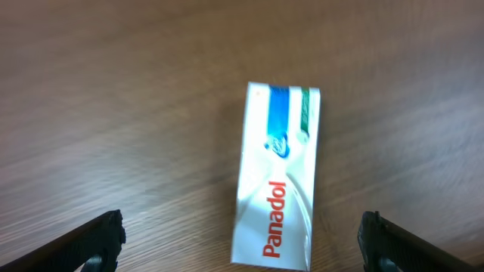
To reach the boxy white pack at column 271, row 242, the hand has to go right.
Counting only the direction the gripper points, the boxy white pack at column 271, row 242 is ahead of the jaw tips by 4 cm.
